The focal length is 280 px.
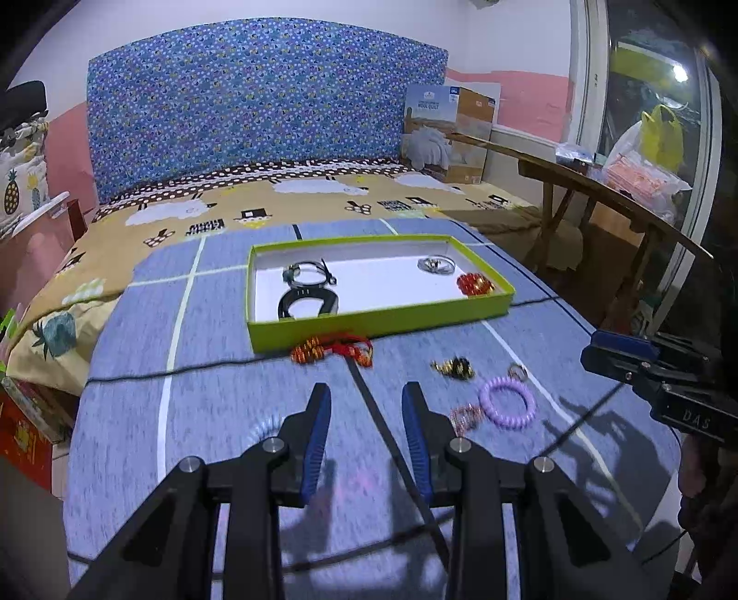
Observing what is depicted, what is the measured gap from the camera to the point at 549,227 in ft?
2.513

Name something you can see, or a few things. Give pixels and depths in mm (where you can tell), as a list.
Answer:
- blue headboard [258,120]: 1041 mm
- green-rimmed white tray [369,319]: 239 mm
- red bead bracelet [475,284]
- mat [208,383]: 196 mm
- wooden table [600,194]
- thin black cable [185,369]

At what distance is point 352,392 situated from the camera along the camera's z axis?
0.208 meters

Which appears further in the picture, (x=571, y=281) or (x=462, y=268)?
(x=571, y=281)

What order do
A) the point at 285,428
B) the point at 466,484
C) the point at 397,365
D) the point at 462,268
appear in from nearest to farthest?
the point at 466,484, the point at 285,428, the point at 397,365, the point at 462,268

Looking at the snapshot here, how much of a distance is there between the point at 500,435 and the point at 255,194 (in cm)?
96.6

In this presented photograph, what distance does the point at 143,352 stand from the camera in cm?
20.6

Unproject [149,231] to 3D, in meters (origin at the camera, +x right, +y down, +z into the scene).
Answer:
(-0.588, -0.233, 0.585)

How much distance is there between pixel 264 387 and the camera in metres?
0.202

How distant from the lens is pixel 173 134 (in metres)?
0.874

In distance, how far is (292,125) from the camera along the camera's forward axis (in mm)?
1131

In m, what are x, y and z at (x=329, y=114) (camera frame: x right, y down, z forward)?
(-0.182, -1.030, 1.165)

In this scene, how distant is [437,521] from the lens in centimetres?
13.2

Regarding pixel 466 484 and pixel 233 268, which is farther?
pixel 233 268

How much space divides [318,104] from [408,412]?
150.6cm

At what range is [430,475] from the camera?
0.069 metres

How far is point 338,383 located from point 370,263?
197mm

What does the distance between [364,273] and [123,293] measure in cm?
32.2
